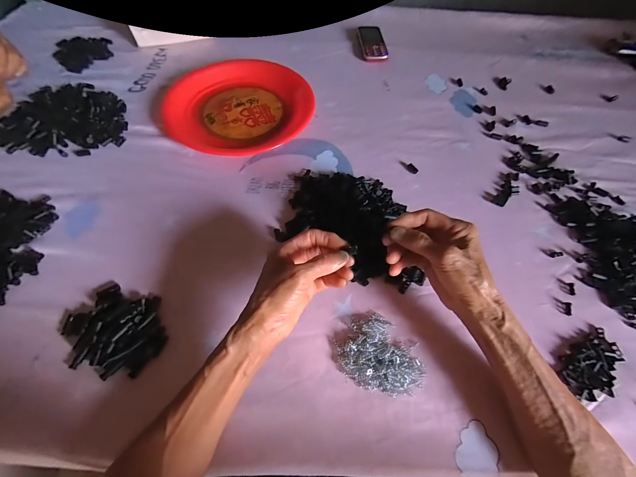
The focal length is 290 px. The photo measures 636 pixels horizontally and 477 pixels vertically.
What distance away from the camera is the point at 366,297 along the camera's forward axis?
0.366m

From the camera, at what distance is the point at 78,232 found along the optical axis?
402 mm

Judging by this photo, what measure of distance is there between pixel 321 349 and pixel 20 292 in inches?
14.89

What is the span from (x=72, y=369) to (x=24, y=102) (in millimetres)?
542

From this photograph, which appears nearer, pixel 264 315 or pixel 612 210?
pixel 264 315

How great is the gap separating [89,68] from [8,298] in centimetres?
51.1

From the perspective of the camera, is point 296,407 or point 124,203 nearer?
point 296,407

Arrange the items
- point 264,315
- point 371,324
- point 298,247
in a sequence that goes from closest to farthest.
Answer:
point 264,315, point 298,247, point 371,324

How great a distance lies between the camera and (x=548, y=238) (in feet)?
1.354

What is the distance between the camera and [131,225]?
1.338 feet

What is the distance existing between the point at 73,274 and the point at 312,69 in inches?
22.06

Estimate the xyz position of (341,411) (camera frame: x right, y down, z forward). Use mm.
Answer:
(25, 184, 306)

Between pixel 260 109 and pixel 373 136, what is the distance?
214 millimetres

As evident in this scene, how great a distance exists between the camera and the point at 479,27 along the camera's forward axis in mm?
686

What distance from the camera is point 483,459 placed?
0.291 metres

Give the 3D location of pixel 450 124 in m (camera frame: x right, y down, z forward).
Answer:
(0.242, -0.207, 0.523)

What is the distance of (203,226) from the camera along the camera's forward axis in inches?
15.97

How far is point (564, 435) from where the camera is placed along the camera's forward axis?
0.256 m

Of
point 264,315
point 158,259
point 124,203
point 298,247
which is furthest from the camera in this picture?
point 124,203

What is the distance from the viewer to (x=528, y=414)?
271mm

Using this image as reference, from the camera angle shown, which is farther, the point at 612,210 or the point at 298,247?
the point at 612,210

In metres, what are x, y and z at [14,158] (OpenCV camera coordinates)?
(-0.499, -0.131, 0.472)

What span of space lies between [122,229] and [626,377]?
0.657 m
